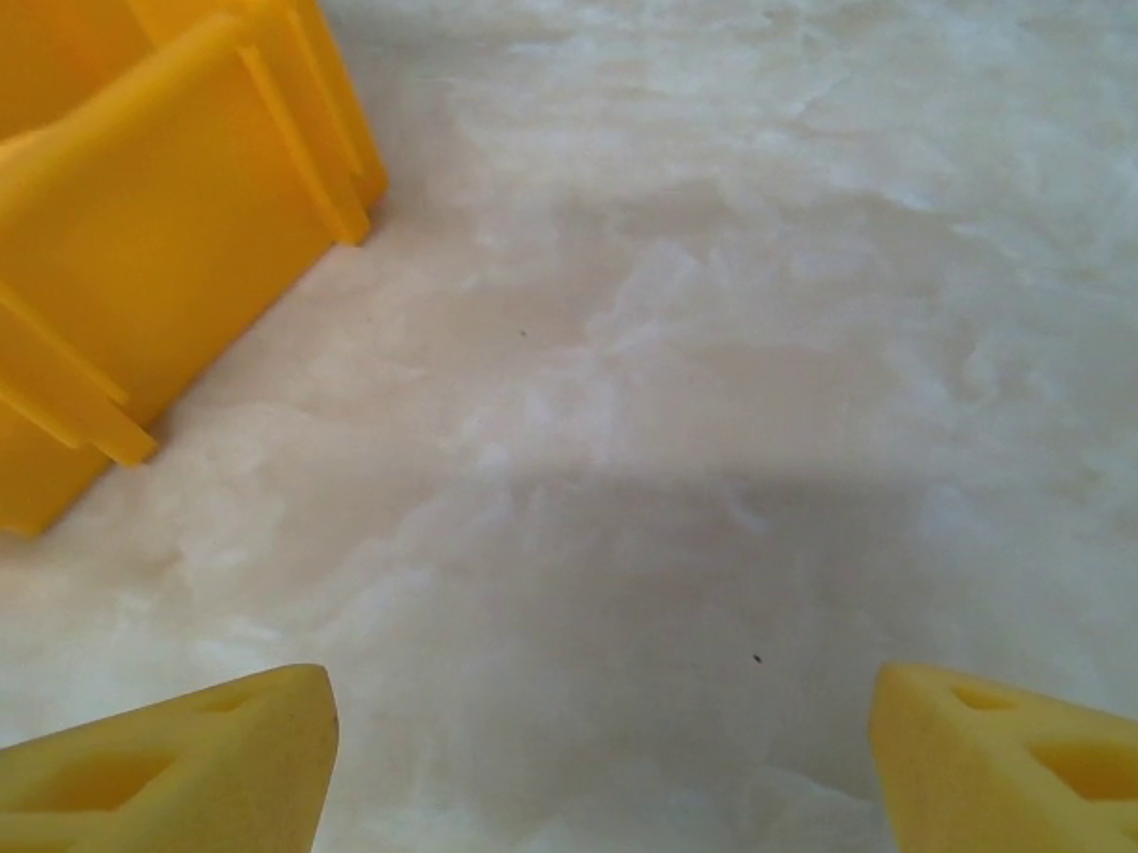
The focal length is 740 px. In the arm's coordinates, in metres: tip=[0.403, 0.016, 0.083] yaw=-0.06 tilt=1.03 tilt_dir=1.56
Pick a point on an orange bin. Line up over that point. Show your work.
Orange bin: pixel (190, 158)
Where the gripper would land: (629, 779)
Error right in the picture ≈ -0.097 m
Error up in the picture ≈ 0.123 m
Picture right, in the arm's axes = (cos(yaw), sin(yaw)) = (cos(-0.06), sin(-0.06)) = (0.998, -0.060)
Picture up, in the arm's axes = (-sin(yaw), cos(yaw)) = (0.060, 0.998)
Move = error right × picture right + error up × picture up = -0.097 × (0.998, -0.060) + 0.123 × (0.060, 0.998) = (-0.089, 0.129) m
Goal = tip + move = (0.403, 0.016) + (-0.089, 0.129) = (0.314, 0.145) m
Length of the move = √((-0.089)² + 0.129²) = 0.157 m
Lined up to begin with (within 0.02 m)? 0.157 ≥ 0.02, so no
